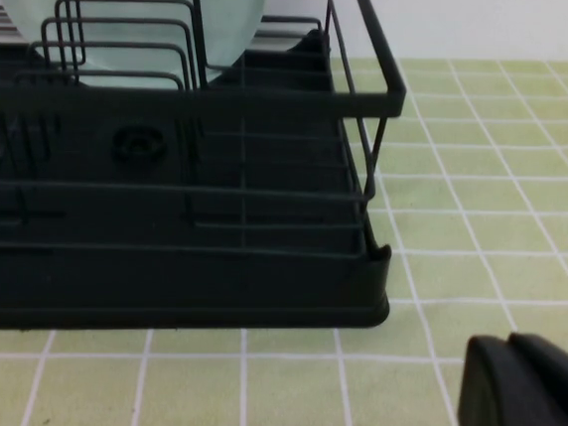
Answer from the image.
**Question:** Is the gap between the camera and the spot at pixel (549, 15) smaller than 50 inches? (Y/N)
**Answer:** Y

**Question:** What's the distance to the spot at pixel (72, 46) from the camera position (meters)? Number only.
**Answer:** 0.411

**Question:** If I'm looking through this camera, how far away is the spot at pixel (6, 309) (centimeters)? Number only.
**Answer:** 30.5

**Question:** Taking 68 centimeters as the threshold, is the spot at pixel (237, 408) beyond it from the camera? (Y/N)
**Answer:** N

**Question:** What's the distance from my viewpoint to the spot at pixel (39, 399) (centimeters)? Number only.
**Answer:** 27.8

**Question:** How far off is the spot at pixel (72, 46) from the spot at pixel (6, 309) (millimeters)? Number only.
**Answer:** 195

